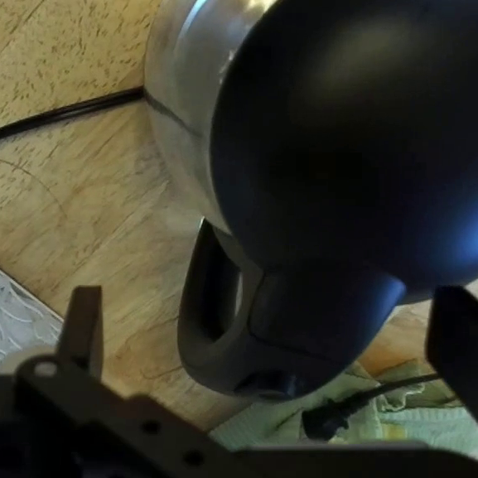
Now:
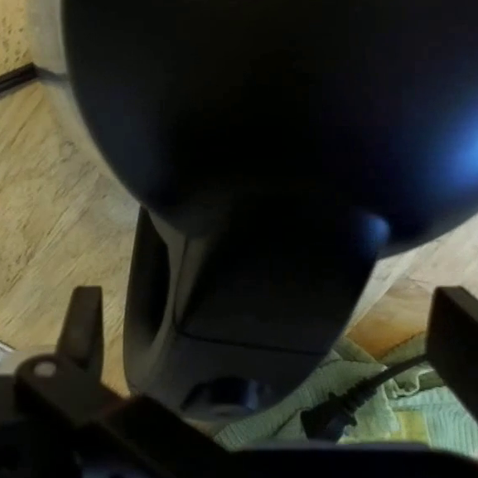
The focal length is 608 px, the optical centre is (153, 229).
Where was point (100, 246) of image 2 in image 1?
[155, 247]
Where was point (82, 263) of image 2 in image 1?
[138, 259]
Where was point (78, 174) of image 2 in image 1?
[147, 186]
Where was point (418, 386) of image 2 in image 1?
[404, 404]
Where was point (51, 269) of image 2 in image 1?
[111, 260]
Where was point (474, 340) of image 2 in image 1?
on the gripper
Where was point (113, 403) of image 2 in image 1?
on the gripper
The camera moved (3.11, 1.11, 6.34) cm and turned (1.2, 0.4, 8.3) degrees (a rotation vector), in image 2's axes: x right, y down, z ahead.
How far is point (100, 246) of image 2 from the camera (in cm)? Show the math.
Match in image 1: (155, 247)
Lens distortion: small
Without the rotation = (155, 247) rotated by (-1.2, -0.4, -8.3) degrees = (154, 260)
Parallax in x = 154 - 100 = 54 px
Pixels from centre = 154 - 153 = 1 px
Depth = (focal length × move right - pixels from centre × move ahead) / parallax = (608 × 3.11 - 1 × 6.34) / 54 = (1890.88 - 6.34) / 54 = 1884.54 / 54 = 34.9 cm
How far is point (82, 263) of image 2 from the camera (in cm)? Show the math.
Match in image 1: (138, 259)
Lens distortion: small
Without the rotation = (138, 259) rotated by (-1.2, -0.4, -8.3) degrees = (139, 274)
Parallax in x = 139 - 82 = 57 px
Pixels from centre = 139 - 153 = -14 px
Depth = (focal length × move right - pixels from centre × move ahead) / parallax = (608 × 3.11 - (-14) × 6.34) / 57 = (1890.88 - (-88.76)) / 57 = 1979.64 / 57 = 34.7 cm
